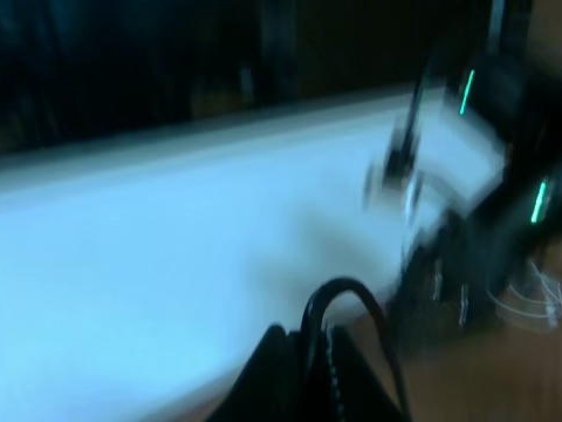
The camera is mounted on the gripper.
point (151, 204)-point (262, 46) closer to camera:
point (151, 204)
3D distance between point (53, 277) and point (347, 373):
47 cm
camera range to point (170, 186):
48 cm
